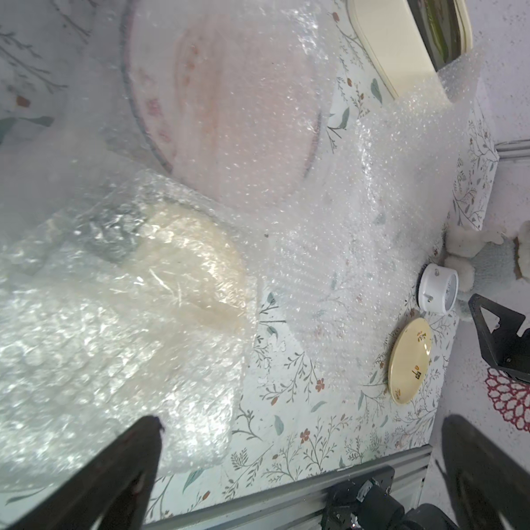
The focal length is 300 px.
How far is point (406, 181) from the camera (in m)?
0.456
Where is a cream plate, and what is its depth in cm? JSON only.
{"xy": [413, 346], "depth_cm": 55.1}
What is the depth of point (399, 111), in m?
0.408
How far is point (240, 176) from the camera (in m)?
0.258
